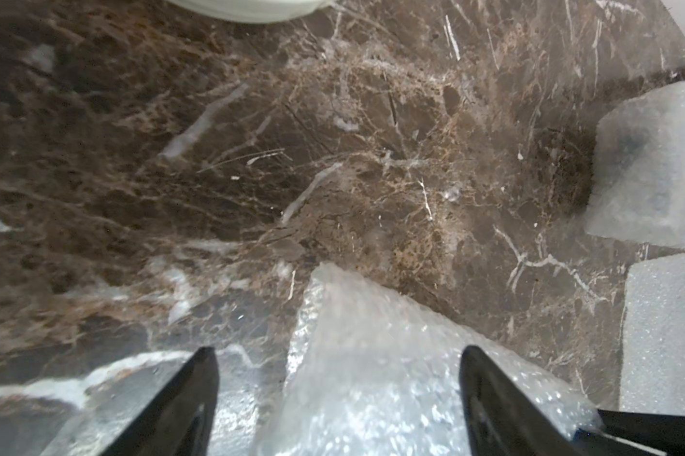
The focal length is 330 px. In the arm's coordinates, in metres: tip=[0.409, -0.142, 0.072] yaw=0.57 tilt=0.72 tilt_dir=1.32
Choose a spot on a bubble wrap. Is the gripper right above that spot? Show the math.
Bubble wrap: at (671, 140)
Spot straight below the gripper: (265, 303)
Offset right in the picture ≈ 0.289 m
Offset up in the picture ≈ 0.078 m
Picture right, in the arm's axes = (cos(yaw), sin(yaw)) = (cos(0.57), sin(0.57)) = (0.842, 0.540)
Picture up, in the arm's axes = (-sin(yaw), cos(yaw)) = (-0.540, 0.842)
Move = offset right · picture right + offset up · picture up = 0.289 · (0.842, 0.540) + 0.078 · (-0.540, 0.842) = (0.201, 0.222) m
Goal = tip + move = (0.409, -0.142) + (0.201, 0.222) = (0.610, 0.080) m
Distance to move = √(0.201² + 0.222²) = 0.299 m
Lined up (within 0.02 m)? 0.299 ≥ 0.02, so no
